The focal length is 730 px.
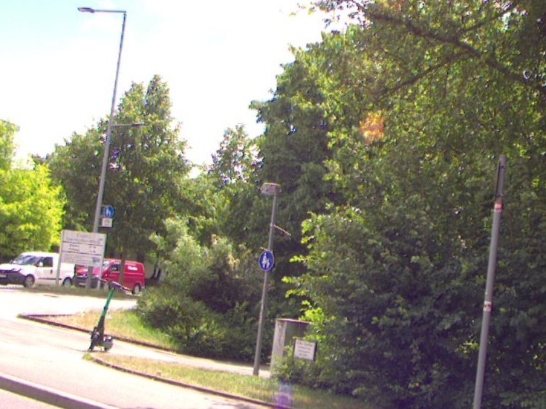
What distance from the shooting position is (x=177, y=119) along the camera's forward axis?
29864 mm

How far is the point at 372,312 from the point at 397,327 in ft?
1.45

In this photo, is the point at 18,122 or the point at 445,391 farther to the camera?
the point at 18,122

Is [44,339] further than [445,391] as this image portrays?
Yes

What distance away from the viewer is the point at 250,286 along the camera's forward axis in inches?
859

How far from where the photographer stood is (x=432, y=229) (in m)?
9.03

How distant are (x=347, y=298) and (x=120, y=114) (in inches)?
797

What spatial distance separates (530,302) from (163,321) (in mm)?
13610

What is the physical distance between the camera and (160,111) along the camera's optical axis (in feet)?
96.3

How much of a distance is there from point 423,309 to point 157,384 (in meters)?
3.39

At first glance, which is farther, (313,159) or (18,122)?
(18,122)

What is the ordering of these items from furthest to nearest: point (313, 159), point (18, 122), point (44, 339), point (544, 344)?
point (18, 122) > point (313, 159) > point (44, 339) > point (544, 344)

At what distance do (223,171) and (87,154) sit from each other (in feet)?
33.7

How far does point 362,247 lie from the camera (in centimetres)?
937

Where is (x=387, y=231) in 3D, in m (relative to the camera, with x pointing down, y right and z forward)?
(0.34, 1.47, 9.33)

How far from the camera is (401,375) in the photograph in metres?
8.92

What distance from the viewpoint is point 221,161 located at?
37.1 m

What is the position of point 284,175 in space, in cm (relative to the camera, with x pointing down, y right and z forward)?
(-94, 42, 2530)

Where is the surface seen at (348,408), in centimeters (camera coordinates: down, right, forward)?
(264, 101, 961)

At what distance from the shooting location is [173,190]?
2849cm

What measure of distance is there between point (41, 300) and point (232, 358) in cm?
569

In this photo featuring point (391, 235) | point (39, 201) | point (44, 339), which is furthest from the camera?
point (39, 201)

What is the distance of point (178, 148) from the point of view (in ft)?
92.6
